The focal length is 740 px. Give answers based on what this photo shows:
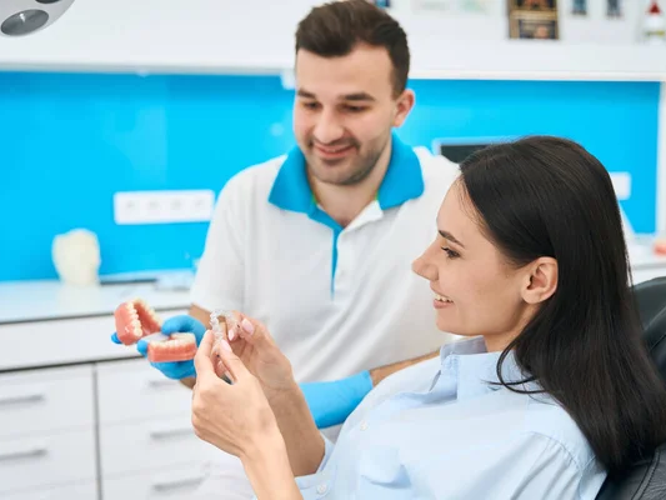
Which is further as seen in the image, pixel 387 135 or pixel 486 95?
pixel 486 95

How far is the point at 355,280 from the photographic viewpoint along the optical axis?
69.2 inches

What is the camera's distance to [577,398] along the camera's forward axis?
3.40 ft

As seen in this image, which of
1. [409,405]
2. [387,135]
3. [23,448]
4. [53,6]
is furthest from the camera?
[23,448]

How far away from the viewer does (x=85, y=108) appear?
284 centimetres

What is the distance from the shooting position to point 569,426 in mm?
1011

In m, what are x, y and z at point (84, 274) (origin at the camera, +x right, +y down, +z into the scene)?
(-0.91, 0.09, 2.72)

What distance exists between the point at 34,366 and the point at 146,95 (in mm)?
1180

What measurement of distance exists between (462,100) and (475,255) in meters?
2.38

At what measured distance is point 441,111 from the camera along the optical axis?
3.35m

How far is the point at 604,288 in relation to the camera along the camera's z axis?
1074 mm

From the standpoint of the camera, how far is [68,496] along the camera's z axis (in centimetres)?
232

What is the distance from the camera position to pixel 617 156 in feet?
12.1

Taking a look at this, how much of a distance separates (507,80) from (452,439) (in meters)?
2.68

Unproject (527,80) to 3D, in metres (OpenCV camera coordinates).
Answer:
(0.91, -0.79, 3.47)

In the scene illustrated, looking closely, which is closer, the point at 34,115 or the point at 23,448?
the point at 23,448

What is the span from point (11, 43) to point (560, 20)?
233cm

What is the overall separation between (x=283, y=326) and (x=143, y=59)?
1211mm

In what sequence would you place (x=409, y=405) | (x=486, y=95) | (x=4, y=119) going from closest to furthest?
(x=409, y=405), (x=4, y=119), (x=486, y=95)

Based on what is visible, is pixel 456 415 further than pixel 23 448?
No

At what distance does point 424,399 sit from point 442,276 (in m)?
0.22

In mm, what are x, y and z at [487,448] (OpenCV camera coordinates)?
(209, 268, 1009)

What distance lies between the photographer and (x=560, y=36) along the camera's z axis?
3390 mm
